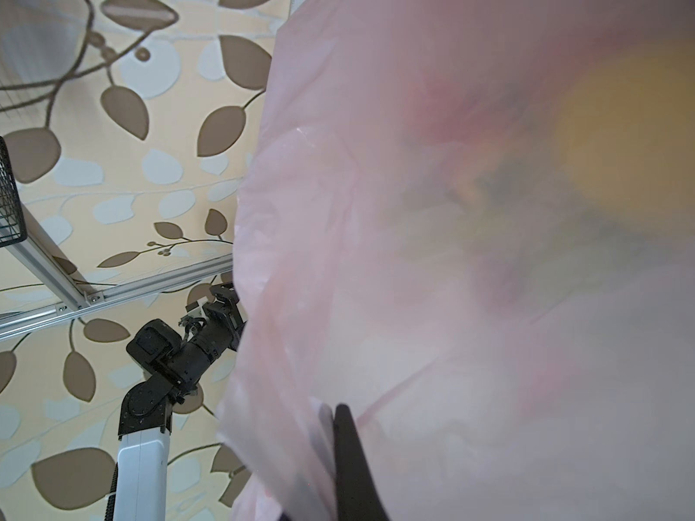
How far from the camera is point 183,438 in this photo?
0.64 metres

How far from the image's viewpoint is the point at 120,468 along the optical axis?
1.231 feet

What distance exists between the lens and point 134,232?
1.909 feet

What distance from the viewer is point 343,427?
72 mm

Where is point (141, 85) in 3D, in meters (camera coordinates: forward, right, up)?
(0.377, -0.281, 0.223)

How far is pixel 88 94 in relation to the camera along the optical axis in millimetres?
354

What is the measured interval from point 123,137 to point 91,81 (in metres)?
0.08

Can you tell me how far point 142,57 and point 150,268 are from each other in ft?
1.64

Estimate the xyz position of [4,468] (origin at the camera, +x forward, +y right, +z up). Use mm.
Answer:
(526, -653, -369)

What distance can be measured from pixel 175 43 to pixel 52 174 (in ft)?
0.87

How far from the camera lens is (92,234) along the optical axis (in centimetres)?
53.3

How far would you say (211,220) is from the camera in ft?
2.21

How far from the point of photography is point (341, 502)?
0.06 meters

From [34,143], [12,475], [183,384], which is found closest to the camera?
[34,143]

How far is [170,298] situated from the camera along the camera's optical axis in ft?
2.51

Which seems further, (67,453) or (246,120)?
(67,453)

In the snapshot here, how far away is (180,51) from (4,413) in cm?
74.9

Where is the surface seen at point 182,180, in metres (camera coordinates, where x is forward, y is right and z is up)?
(0.537, -0.317, 0.143)

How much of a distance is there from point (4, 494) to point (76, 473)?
4.12 inches

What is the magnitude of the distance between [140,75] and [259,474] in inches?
18.95

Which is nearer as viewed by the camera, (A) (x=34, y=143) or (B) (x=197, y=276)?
(A) (x=34, y=143)

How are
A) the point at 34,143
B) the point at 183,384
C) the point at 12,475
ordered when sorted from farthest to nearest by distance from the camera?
the point at 12,475, the point at 183,384, the point at 34,143
